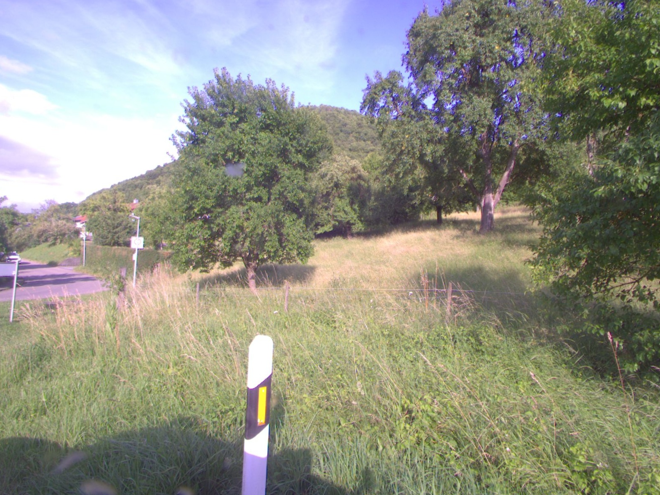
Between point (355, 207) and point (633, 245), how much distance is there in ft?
104

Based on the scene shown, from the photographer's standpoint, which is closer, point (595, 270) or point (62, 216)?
point (595, 270)

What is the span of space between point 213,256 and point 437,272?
9034 mm

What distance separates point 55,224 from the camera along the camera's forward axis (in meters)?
63.7

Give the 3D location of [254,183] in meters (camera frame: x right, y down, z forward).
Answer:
(-2.47, -2.01, 13.57)

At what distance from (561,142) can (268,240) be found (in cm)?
1146

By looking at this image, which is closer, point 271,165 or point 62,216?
point 271,165

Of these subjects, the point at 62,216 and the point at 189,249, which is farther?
the point at 62,216

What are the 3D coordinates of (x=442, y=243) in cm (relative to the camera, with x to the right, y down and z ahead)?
(638, -20, 2338)

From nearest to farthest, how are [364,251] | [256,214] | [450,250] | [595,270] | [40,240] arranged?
[595,270] → [256,214] → [450,250] → [364,251] → [40,240]

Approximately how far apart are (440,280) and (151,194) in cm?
6392

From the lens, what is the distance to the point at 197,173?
13.6m

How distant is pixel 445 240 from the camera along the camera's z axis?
23907mm

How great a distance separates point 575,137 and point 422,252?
1617 centimetres

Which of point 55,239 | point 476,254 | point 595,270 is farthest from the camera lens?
point 55,239

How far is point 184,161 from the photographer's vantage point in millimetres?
14188

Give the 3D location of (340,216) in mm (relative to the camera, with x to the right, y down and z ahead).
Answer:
(898, -2592, 36103)

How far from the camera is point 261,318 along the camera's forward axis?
746 centimetres

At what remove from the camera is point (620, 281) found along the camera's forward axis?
5207mm

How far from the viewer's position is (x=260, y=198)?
15002 mm

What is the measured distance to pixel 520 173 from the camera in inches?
1113

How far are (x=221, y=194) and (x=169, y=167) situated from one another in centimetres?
201

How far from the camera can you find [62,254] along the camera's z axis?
5482cm
